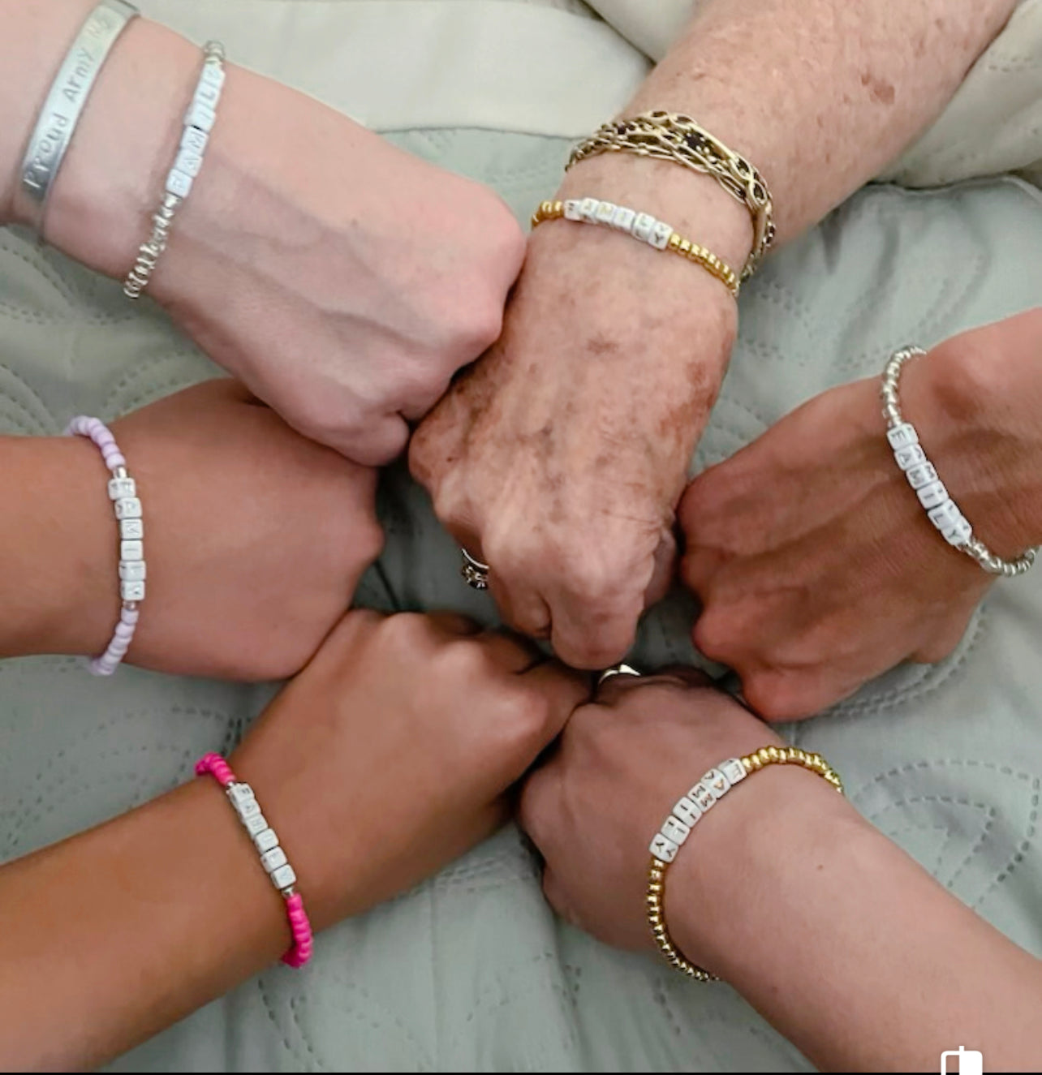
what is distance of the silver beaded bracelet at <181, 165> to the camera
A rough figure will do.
Approximately 44cm.
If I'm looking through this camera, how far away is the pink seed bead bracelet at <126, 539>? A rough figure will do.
Approximately 47cm.
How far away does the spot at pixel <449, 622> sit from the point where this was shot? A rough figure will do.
Approximately 50cm.
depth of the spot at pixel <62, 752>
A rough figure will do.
Approximately 49cm.
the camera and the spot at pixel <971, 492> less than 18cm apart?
No.
